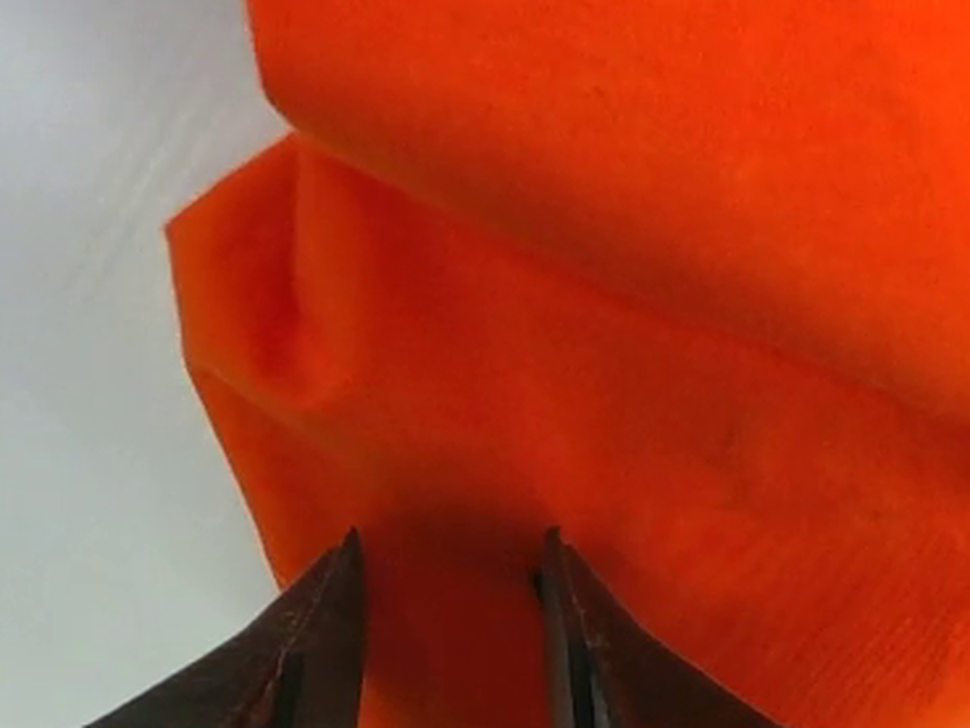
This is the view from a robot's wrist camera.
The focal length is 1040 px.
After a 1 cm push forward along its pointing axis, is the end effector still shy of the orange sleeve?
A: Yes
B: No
A
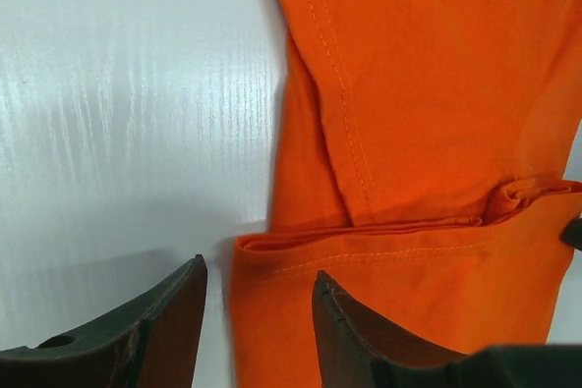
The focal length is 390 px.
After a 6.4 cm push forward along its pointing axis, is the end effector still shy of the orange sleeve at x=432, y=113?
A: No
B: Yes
B
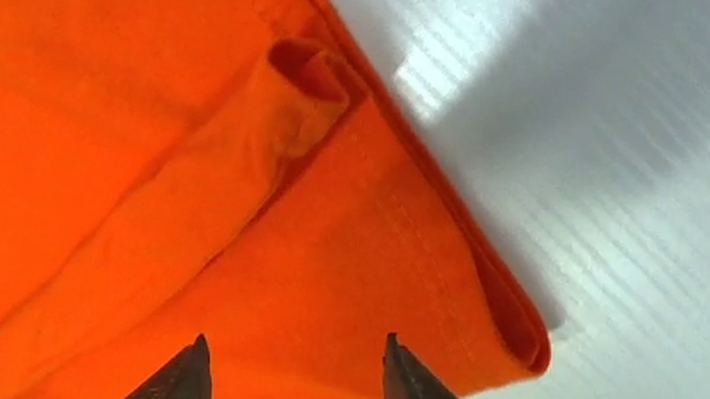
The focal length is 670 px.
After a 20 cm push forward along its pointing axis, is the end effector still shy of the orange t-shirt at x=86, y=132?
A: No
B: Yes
A
